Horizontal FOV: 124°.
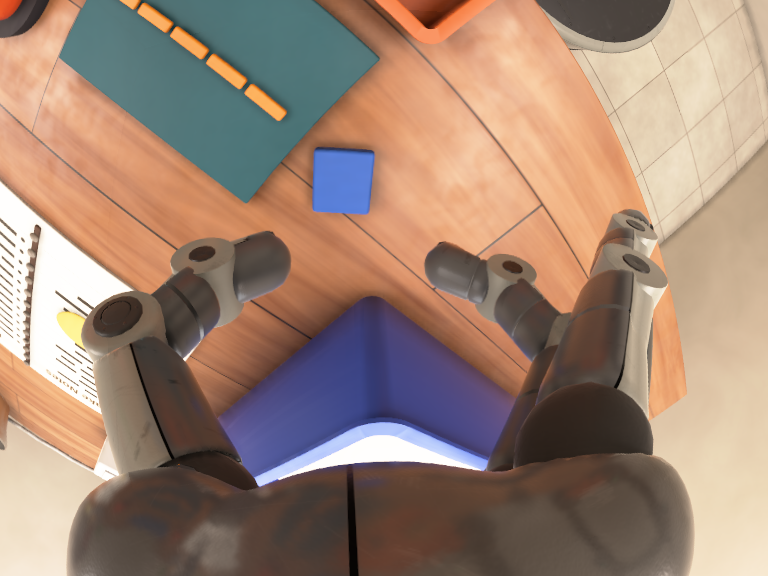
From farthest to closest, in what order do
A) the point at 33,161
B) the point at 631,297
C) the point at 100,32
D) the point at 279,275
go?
the point at 33,161, the point at 100,32, the point at 279,275, the point at 631,297

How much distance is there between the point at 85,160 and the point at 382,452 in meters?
0.457

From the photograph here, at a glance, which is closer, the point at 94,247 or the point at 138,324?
the point at 138,324

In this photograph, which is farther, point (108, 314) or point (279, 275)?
point (279, 275)

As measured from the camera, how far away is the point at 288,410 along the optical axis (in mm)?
327

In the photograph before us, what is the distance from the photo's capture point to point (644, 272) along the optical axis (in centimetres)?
8.0

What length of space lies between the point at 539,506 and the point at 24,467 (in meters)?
1.544

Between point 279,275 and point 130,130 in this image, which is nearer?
point 279,275

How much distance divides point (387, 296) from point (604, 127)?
0.897 ft

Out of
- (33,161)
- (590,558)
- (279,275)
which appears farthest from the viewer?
(33,161)

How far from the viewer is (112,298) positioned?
9.2 cm

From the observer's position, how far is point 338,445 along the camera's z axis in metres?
0.239

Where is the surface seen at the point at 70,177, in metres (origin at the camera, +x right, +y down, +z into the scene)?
(-0.316, -0.111, 0.245)

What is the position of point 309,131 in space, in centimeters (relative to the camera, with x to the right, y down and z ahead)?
(-5.9, -12.3, 25.6)

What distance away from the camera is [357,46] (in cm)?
20.9

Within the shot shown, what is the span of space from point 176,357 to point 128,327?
0.018 metres

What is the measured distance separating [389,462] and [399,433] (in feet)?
0.674

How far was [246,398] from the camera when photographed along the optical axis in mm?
434

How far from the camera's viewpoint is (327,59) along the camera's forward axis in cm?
21.3

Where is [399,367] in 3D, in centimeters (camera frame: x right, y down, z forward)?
(1.3, 6.7, 29.1)

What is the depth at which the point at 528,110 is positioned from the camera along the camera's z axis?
0.827 feet

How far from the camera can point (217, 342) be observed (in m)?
0.390

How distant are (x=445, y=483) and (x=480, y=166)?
28.8cm
